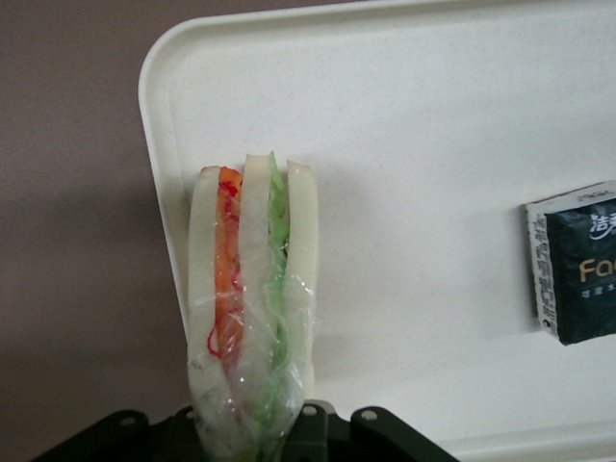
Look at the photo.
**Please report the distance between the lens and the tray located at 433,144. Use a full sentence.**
From the viewpoint of this photo, the tray located at 433,144 is 7.6 in away.

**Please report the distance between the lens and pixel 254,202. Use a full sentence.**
From the viewpoint of this photo, pixel 254,202 is 5.9 in away.

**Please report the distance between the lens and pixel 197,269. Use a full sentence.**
From the viewpoint of this photo, pixel 197,269 is 5.4 in away.

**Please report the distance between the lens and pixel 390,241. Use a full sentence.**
From the viewpoint of this photo, pixel 390,241 is 8.0 in away.

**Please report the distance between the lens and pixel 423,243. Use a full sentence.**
From the viewpoint of this photo, pixel 423,243 is 8.0 in away.

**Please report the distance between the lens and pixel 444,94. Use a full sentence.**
From the viewpoint of this photo, pixel 444,94 is 7.4 in away.

